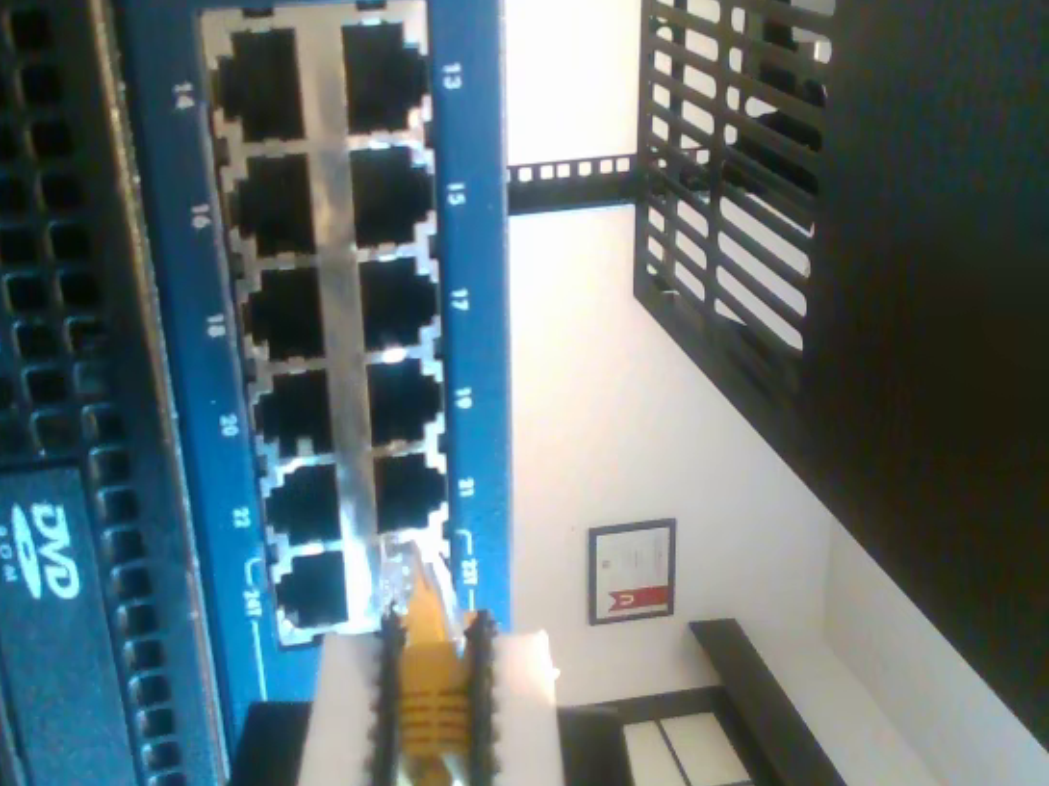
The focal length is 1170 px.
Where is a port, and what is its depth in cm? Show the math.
Position in the image: (387, 70)
Edge pixels: (382, 23), (390, 129)
Size in pixels = sqrt((390 - 382)**2 + (129 - 23)**2) = 106 px
Actual size ~ 1.2 cm
Distance from the camera = focal length * actual size / size in pixels = 1170 * 1.2 / 106 = 13.2 cm
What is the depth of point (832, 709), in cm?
325.2
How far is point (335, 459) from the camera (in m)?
0.157
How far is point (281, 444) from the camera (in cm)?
15.4
